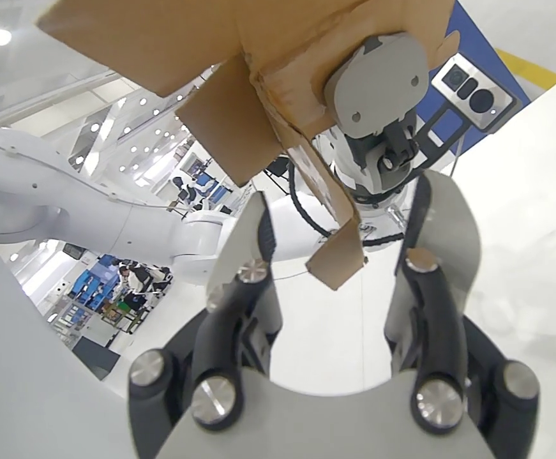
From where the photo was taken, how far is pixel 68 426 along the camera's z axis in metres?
0.32

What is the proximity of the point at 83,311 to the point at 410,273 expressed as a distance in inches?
231.80

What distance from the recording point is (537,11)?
1703 millimetres

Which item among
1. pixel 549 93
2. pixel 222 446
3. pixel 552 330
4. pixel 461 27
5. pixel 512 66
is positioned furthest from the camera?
pixel 512 66

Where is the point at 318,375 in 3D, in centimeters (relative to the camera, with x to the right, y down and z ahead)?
(21.8, 72.7, 159.0)

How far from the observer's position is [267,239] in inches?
4.50

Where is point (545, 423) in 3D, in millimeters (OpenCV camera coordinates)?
(245, 181, 258)

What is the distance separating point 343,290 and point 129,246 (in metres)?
1.51

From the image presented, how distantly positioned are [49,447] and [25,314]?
0.398 feet

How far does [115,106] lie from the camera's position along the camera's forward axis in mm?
5437

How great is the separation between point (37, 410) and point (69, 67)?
5.92 m

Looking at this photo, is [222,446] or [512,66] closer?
[222,446]

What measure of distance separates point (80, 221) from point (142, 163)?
5987 millimetres

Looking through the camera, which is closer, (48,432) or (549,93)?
(48,432)

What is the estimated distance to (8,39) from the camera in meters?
3.67

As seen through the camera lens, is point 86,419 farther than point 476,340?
Yes

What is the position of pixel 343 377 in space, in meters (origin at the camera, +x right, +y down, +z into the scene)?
(0.315, 0.676, 1.442)

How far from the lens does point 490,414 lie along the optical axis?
63 millimetres

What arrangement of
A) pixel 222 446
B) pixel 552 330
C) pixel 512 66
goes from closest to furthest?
pixel 222 446
pixel 552 330
pixel 512 66

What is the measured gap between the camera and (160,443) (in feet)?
0.22

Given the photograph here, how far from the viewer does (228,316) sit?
82mm

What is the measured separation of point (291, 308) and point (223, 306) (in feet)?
7.18

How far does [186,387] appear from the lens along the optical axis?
3.11 inches
